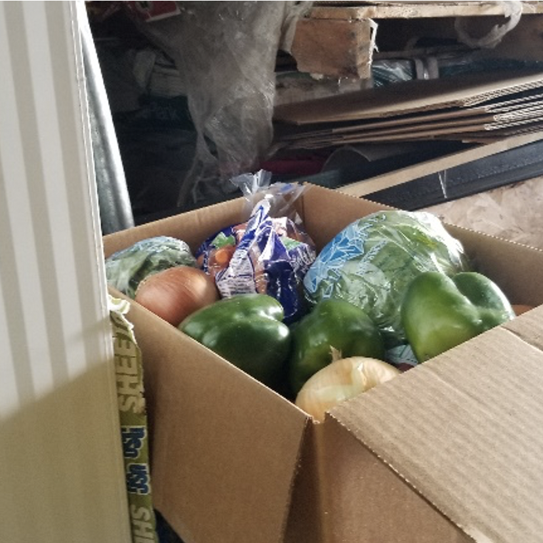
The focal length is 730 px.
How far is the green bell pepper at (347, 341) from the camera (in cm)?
76.5
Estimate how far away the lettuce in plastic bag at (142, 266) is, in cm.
93.4
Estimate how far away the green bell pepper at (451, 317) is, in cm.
73.7
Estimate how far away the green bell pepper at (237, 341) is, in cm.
76.5
